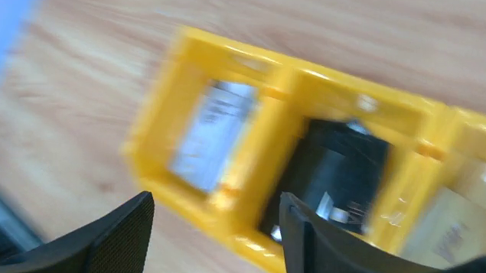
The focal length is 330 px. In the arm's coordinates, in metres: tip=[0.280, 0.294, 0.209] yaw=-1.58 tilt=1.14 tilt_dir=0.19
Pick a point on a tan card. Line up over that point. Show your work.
Tan card: at (461, 232)
Where the gripper would land: (303, 218)
Error right in the image ≈ 0.127 m
Error up in the image ≈ -0.015 m
Image right, in the arm's axes = (cos(yaw), sin(yaw)) = (cos(-1.58), sin(-1.58)) = (-0.009, -1.000)
Image up, in the arm's axes = (-sin(yaw), cos(yaw)) = (1.000, -0.009)
Move = error right × image right + error up × image up = 0.127 × (-0.009, -1.000) + (-0.015) × (1.000, -0.009) = (-0.016, -0.127) m
Target = tip + move = (0.280, 0.294) + (-0.016, -0.127) = (0.264, 0.167) m
Distance to move = √((-0.016)² + (-0.127)²) = 0.128 m
Lined up to begin with (within 0.02 m)? 0.128 ≥ 0.02, so no
